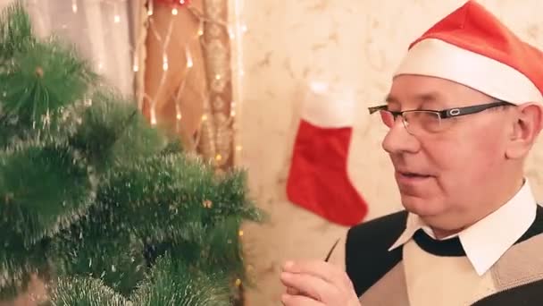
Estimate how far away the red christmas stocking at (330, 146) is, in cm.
166.5
